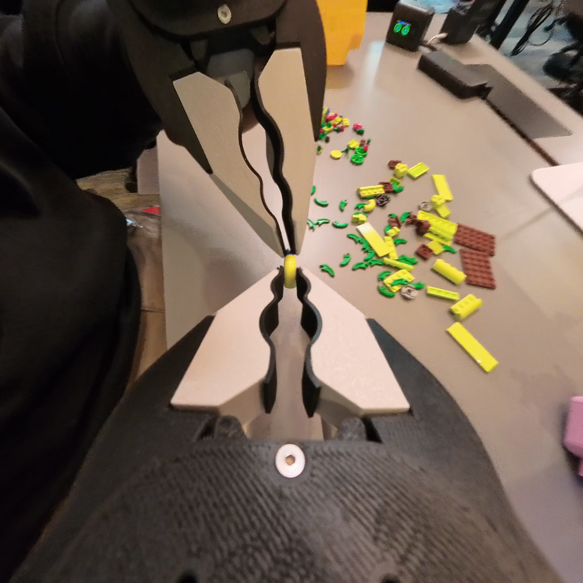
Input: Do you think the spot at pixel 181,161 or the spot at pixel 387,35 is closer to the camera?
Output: spot at pixel 181,161
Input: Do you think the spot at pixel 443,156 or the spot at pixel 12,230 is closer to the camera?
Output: spot at pixel 12,230
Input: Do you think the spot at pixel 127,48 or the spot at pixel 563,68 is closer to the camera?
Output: spot at pixel 127,48
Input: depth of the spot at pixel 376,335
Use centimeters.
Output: 8.6
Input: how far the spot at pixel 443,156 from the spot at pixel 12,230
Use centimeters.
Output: 50.1
